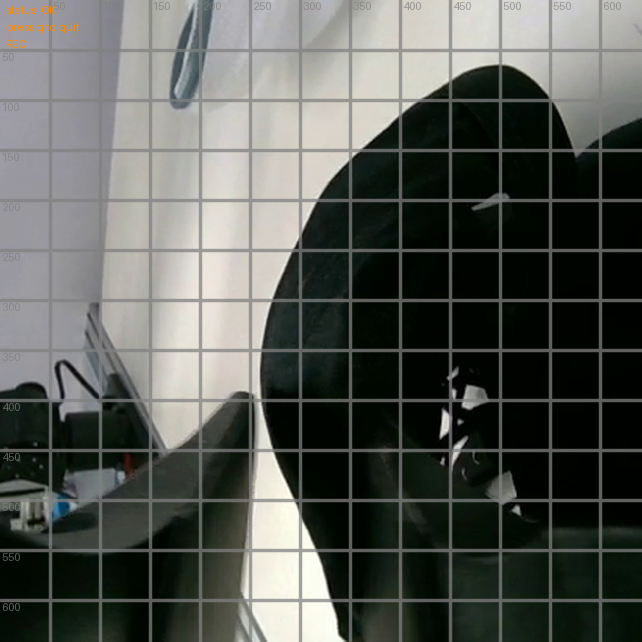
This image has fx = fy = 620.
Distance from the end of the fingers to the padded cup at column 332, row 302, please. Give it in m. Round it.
0.04
